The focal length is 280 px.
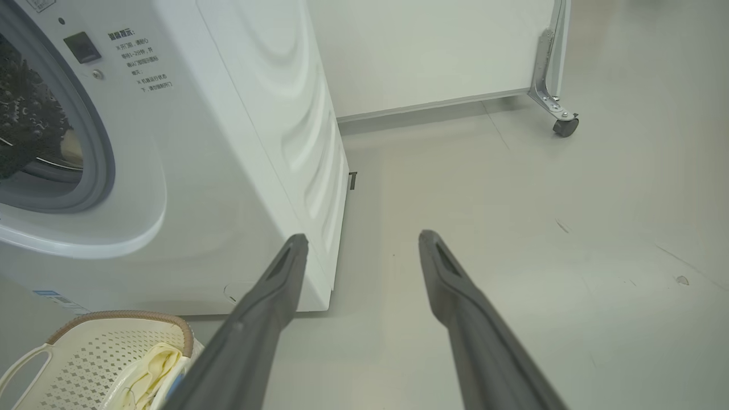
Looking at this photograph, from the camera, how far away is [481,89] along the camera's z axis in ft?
2.700

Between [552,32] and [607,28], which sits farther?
[607,28]

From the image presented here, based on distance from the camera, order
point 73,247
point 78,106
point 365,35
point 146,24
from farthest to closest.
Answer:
point 365,35
point 73,247
point 78,106
point 146,24

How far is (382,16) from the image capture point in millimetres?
692

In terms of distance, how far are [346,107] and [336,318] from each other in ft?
1.932

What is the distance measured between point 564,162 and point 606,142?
5.38 inches

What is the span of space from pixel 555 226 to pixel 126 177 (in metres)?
0.697

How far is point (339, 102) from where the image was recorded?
32.40 inches

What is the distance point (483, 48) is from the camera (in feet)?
2.466

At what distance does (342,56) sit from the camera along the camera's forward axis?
2.447 feet

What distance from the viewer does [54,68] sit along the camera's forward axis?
0.230 metres

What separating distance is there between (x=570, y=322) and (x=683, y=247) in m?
0.261

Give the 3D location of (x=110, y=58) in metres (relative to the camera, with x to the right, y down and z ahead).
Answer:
(-0.210, -0.120, 0.223)

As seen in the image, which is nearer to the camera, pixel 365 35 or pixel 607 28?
pixel 365 35

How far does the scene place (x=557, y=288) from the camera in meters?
0.469

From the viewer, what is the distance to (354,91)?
80.5 centimetres

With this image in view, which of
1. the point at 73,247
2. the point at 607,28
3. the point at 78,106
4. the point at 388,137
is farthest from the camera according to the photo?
the point at 607,28

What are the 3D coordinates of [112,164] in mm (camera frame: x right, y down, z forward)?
(-282, -43, 307)

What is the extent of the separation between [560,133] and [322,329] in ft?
2.491

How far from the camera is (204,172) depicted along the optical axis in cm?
28.3

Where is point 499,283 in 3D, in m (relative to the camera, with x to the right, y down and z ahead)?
(0.237, 0.141, 0.493)

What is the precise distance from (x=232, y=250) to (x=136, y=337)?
0.277m

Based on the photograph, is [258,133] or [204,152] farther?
[258,133]
